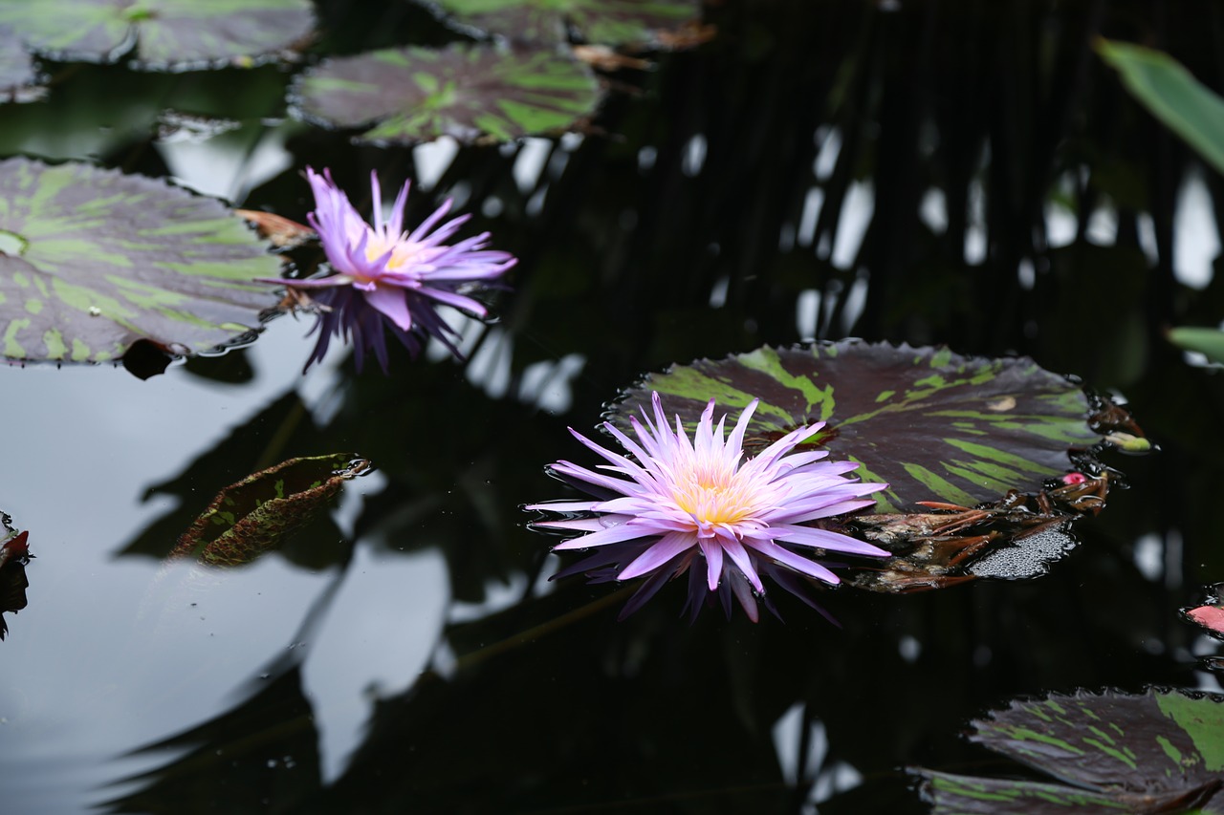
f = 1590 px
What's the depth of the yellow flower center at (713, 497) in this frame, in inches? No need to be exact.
It's roughly 28 in from the lens.

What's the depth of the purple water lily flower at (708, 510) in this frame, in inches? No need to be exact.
It's roughly 28 in from the lens.

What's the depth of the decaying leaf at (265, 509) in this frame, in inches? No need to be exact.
It's roughly 28 in from the lens.

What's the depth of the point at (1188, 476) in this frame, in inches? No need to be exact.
It's roughly 32 in from the lens.

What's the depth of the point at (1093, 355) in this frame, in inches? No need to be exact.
It's roughly 36 in from the lens.

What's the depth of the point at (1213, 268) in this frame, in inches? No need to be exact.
It's roughly 42 in from the lens.

